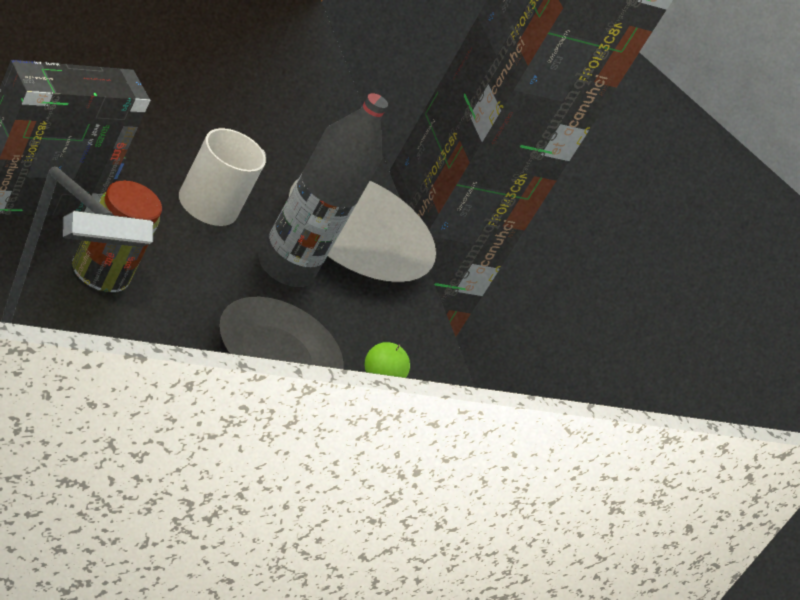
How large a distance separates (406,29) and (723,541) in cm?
341.1

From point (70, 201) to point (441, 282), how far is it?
1.618m

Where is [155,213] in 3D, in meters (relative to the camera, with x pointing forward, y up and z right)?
(2.389, 0.112, -0.316)

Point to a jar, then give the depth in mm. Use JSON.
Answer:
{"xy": [115, 259], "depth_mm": 2403}

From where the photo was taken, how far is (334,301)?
104.57 inches

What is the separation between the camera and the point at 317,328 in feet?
8.408

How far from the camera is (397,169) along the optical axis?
13.337ft

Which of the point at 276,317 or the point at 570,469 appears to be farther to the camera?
the point at 276,317

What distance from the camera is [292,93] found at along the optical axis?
3.020m

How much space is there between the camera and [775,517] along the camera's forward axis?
6.744ft

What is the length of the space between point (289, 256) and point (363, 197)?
299 mm

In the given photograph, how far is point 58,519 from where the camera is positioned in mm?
1728

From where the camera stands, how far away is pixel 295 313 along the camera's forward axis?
2.566m

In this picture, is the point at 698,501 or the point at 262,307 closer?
the point at 698,501

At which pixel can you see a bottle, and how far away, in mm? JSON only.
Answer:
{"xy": [325, 195], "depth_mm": 2538}

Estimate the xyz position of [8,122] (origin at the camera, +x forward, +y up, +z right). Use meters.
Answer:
(2.368, 0.228, -0.502)

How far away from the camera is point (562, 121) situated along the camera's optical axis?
3.786 m

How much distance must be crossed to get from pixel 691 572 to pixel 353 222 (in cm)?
93.4

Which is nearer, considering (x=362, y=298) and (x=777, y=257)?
(x=362, y=298)
